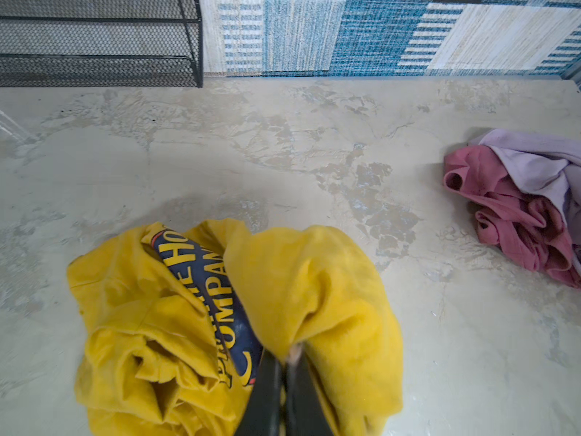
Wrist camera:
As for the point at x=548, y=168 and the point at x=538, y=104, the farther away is the point at x=538, y=104.
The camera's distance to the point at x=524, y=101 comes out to 19 inches.
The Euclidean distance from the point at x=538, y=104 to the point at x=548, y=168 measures 9 inches.
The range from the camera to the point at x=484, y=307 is 13 inches.
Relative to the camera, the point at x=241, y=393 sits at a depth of 9 inches.
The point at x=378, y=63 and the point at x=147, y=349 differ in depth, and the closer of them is the point at x=147, y=349.
